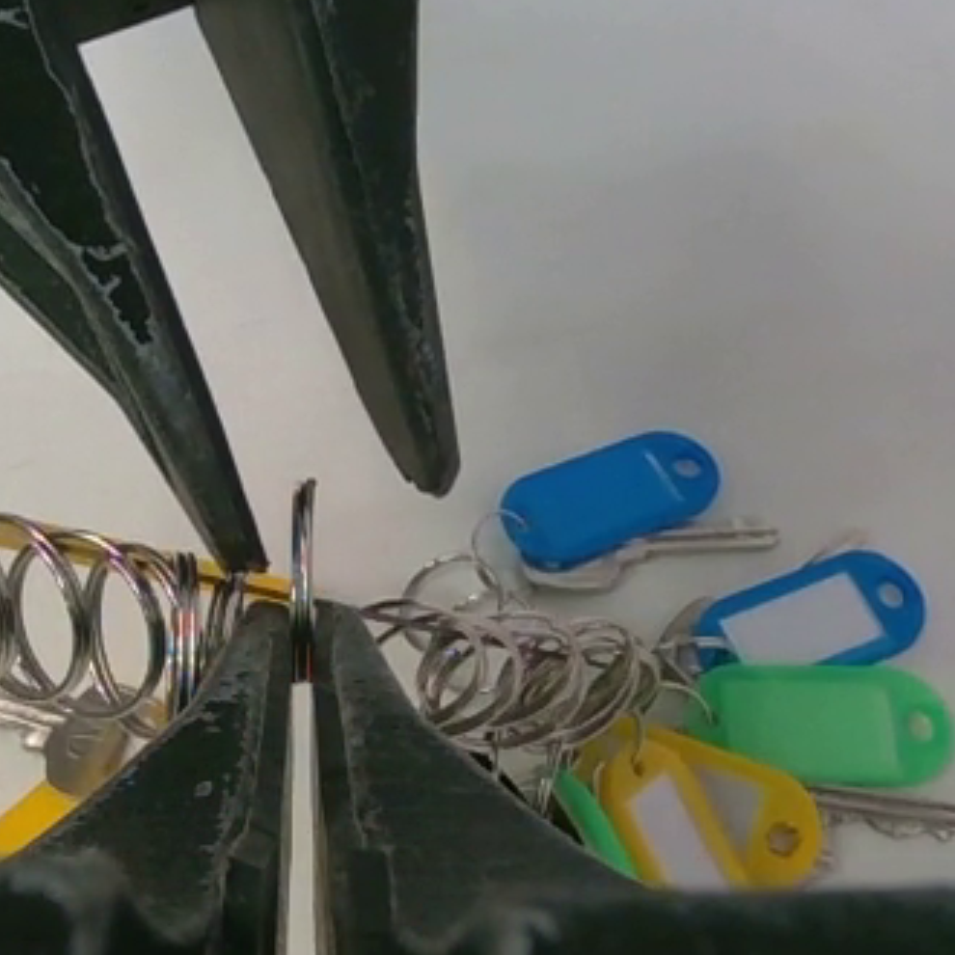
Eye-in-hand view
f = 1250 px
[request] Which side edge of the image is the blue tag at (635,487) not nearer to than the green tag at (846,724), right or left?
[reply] right
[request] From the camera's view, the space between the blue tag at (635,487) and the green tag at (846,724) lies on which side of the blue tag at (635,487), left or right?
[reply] right
